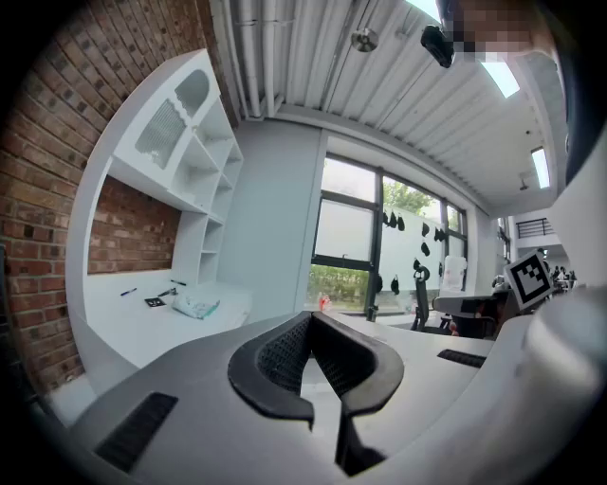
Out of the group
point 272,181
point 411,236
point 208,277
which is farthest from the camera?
point 411,236

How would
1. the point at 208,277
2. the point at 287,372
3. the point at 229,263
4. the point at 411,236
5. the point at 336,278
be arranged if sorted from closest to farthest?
1. the point at 287,372
2. the point at 208,277
3. the point at 229,263
4. the point at 336,278
5. the point at 411,236

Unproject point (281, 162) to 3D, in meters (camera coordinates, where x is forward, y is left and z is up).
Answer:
(1.453, 0.290, 0.874)

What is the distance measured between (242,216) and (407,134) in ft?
7.951

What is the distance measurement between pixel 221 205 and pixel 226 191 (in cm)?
12.9

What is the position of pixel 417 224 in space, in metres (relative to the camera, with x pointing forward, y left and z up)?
(2.068, -1.857, 0.295)

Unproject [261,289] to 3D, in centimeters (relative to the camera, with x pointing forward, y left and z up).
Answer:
(127.5, 43.3, -45.1)

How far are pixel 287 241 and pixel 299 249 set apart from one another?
0.453ft

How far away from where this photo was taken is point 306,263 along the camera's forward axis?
1.388 metres

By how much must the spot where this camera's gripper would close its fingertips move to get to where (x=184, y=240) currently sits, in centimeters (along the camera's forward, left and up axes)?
(70.4, 85.6, 6.3)

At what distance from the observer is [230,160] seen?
46.18 inches

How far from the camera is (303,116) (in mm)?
1421

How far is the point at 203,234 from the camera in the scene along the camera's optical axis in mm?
846

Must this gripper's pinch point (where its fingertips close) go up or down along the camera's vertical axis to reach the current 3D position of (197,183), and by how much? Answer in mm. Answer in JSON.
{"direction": "up", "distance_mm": 471}

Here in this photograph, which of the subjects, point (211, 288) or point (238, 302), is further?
point (211, 288)

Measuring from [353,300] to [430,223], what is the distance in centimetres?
200.5

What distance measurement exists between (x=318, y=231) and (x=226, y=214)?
1.038 m

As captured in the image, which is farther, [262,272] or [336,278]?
[336,278]

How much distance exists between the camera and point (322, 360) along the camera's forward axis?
0.282 ft

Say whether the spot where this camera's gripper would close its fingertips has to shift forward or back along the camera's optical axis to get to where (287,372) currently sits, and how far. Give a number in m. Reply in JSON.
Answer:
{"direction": "back", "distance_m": 0.039}

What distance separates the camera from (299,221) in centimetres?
142.0

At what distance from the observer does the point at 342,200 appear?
5.975 ft

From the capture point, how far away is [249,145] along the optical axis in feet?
4.626

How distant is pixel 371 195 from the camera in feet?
6.378

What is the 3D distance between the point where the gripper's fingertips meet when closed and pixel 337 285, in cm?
174.6

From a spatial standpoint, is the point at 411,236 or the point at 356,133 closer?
the point at 356,133

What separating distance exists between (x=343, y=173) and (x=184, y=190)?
186.6 centimetres
